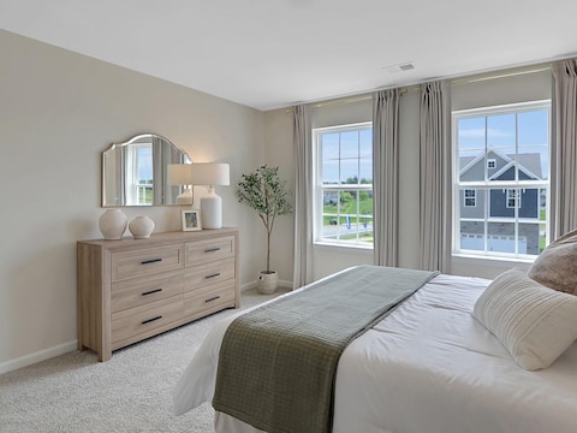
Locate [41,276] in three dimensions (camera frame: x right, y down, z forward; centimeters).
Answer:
(-191, 46, 288)

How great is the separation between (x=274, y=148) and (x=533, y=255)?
3.31m

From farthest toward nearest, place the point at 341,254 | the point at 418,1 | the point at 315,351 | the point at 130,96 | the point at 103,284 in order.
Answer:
the point at 341,254
the point at 130,96
the point at 103,284
the point at 418,1
the point at 315,351

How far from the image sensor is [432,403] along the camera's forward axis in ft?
3.71

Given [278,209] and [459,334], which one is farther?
[278,209]

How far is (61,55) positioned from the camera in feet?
9.70

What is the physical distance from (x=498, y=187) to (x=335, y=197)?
6.17 ft

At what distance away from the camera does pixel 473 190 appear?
142 inches

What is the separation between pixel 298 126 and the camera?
459 cm

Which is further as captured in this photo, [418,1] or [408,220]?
[408,220]

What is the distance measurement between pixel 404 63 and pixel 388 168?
3.72 feet

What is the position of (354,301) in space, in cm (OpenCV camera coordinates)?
(37, 47, 195)

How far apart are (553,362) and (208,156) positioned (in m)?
3.76

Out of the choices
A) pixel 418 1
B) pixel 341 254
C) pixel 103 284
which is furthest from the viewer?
pixel 341 254

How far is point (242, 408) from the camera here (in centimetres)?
150

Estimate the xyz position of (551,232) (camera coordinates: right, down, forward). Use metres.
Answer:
(2.46, 0.15, 3.16)

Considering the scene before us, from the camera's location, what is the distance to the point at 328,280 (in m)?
2.39

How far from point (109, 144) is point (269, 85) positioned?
1706 millimetres

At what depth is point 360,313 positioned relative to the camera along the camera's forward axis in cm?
175

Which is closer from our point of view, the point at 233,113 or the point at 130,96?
the point at 130,96

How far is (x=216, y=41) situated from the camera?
2807mm

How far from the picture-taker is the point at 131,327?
300cm

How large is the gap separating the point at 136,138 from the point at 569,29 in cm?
368
